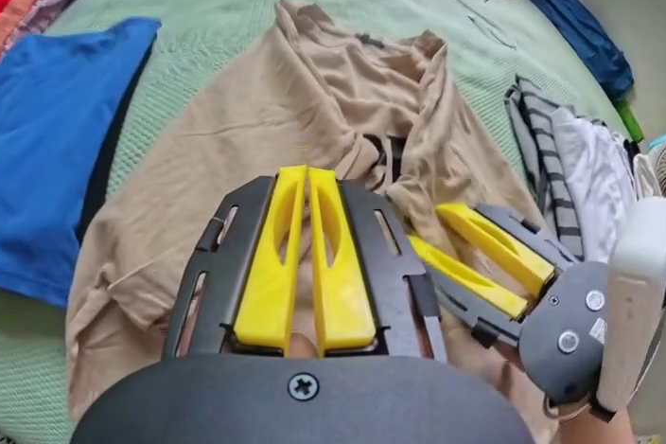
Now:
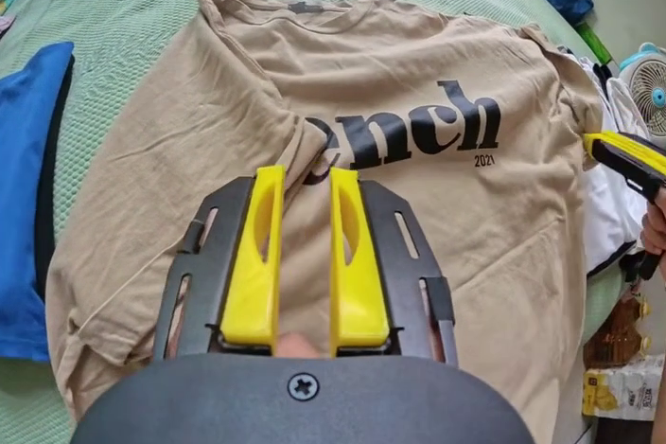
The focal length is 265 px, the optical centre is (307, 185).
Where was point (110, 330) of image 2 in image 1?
[146, 290]
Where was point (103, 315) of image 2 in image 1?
[145, 273]
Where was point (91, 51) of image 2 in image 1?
[173, 34]
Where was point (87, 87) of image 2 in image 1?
[167, 65]
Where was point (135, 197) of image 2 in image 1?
[199, 172]
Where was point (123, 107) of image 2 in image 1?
[199, 91]
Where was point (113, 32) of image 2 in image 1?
[196, 23]
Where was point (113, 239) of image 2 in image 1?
[169, 205]
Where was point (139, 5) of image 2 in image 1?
[223, 5]
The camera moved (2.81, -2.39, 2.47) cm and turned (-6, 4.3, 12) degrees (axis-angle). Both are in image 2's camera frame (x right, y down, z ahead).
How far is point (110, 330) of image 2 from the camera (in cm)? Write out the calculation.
Same point in image 1: (146, 290)
Lens distortion: too large to triangulate
Depth by eye ≈ 14.6 cm
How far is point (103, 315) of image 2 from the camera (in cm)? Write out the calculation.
Same point in image 1: (145, 273)
Lens distortion: too large to triangulate
Depth by eye ≈ 14.7 cm
